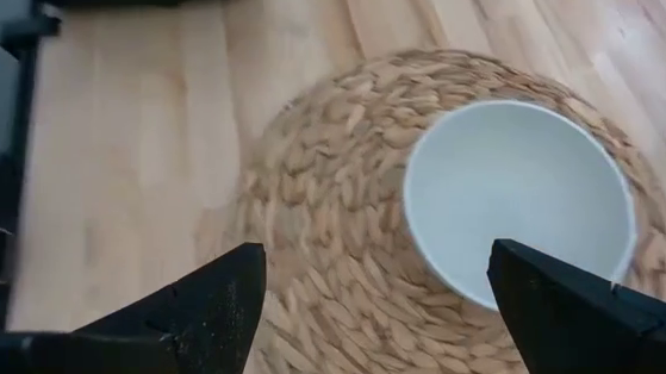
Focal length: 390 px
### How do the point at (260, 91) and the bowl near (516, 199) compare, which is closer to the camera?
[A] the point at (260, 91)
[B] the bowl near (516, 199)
B

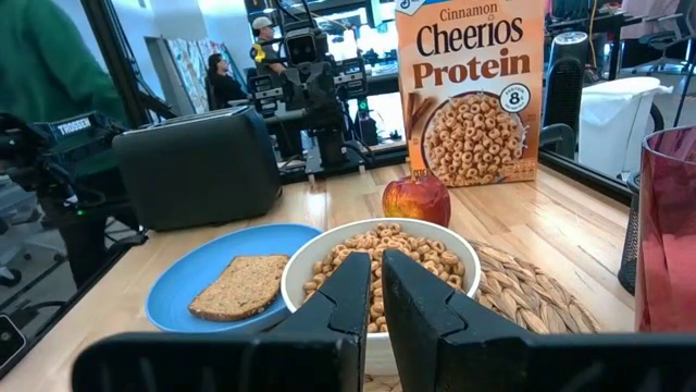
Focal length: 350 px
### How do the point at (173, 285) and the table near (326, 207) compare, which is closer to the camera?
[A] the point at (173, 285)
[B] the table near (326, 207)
A

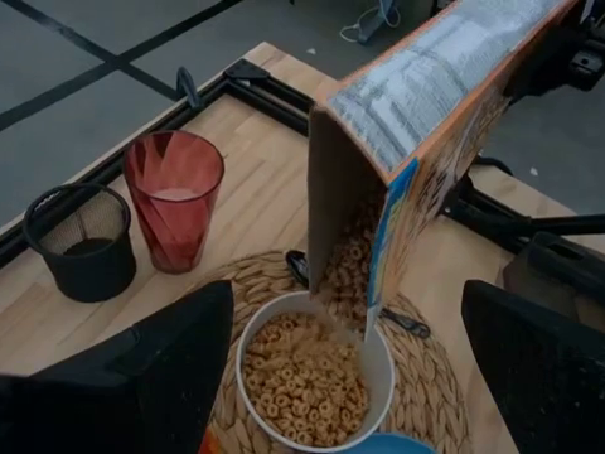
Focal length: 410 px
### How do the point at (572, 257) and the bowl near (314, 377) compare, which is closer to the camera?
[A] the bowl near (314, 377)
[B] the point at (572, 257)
A

